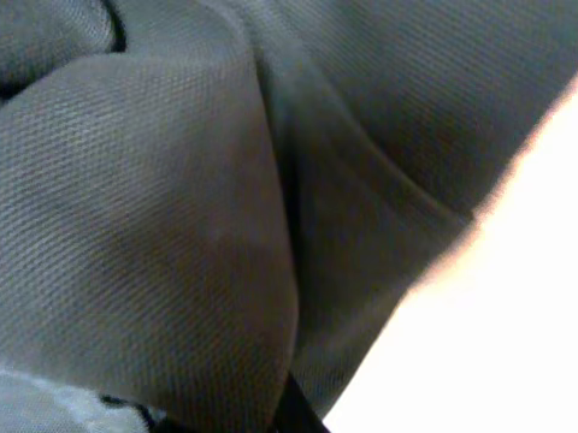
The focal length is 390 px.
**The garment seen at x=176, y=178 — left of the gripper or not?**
Yep.

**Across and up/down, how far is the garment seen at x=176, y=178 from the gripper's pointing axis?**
Left by 1.5cm, up by 4.1cm.

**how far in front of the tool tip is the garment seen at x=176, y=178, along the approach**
Approx. 1.4cm.

